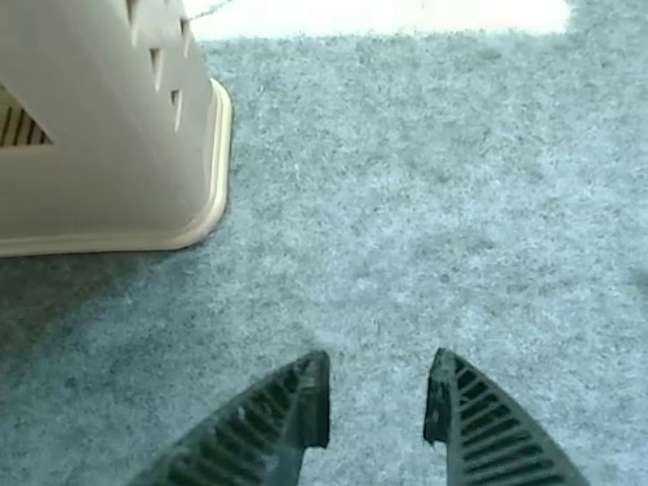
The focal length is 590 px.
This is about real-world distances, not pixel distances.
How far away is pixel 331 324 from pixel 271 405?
0.075 metres

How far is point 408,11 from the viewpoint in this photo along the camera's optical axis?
0.245 meters

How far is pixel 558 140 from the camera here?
209 millimetres

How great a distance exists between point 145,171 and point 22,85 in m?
0.039

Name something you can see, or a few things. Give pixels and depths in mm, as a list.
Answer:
- tan plastic basket (76, 113): 140 mm
- soft grey carpet (561, 205): 197 mm

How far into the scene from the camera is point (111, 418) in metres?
0.178

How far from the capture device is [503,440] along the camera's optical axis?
0.096m

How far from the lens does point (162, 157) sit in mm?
169

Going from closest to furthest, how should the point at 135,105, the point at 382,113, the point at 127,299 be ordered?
1. the point at 135,105
2. the point at 127,299
3. the point at 382,113

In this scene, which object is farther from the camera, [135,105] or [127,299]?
[127,299]

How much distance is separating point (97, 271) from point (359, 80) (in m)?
0.118

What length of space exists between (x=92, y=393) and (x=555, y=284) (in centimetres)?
14.8

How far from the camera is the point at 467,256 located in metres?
0.192

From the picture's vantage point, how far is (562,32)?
0.763 ft

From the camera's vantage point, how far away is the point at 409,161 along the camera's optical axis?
0.211m

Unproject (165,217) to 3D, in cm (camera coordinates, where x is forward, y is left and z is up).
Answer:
(18.9, 4.9, 0.8)

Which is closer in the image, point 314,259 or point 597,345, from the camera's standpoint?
point 597,345

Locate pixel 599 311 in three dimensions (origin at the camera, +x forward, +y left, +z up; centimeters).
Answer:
(17.9, -8.6, -2.1)
